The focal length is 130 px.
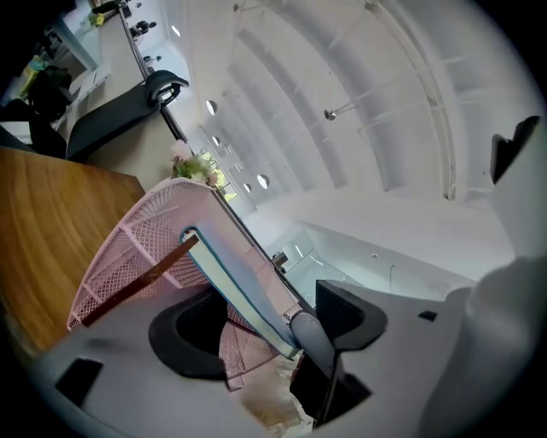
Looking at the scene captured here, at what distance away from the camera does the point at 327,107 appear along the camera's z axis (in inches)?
83.84

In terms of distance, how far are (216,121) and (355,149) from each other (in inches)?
236.00

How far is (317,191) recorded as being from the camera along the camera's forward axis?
4.071m

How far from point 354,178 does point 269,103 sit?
3.305m

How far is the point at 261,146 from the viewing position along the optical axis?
477.9 cm

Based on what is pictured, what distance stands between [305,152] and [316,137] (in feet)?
2.262

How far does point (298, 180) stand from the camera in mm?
4619

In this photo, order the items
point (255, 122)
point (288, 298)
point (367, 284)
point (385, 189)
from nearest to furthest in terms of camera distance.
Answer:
point (288, 298), point (385, 189), point (367, 284), point (255, 122)

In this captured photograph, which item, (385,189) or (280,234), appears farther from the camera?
(280,234)

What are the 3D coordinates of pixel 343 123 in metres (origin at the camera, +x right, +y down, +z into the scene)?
(1.402, -1.942, 2.110)

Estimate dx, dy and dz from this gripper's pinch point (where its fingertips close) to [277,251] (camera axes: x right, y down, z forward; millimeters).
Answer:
(71, 929, 3576)

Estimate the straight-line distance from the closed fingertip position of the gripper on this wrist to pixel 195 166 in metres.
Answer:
0.423

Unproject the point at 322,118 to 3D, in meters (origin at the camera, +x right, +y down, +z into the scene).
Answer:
(1.099, -2.291, 2.424)

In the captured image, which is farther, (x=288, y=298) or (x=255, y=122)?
(x=255, y=122)

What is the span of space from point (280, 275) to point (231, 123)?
6.744 metres

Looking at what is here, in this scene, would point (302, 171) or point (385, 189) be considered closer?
point (385, 189)

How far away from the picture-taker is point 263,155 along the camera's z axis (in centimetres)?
508.1

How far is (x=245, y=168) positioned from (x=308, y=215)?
496.8 centimetres

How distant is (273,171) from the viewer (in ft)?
17.639

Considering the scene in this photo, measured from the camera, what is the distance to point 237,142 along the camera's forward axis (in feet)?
19.175

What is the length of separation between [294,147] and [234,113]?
3.199 meters

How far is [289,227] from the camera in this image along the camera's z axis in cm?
372.6

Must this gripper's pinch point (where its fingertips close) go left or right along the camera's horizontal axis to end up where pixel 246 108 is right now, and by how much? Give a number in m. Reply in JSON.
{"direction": "left", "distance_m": 1.041}

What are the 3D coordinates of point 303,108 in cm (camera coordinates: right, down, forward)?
(72.1, -272.2, 257.7)

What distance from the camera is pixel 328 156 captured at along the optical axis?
9.940ft

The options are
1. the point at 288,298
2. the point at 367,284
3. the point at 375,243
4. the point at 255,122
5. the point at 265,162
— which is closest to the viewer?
the point at 288,298

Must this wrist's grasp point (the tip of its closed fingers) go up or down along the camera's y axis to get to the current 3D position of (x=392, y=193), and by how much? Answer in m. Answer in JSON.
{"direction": "up", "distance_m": 0.523}
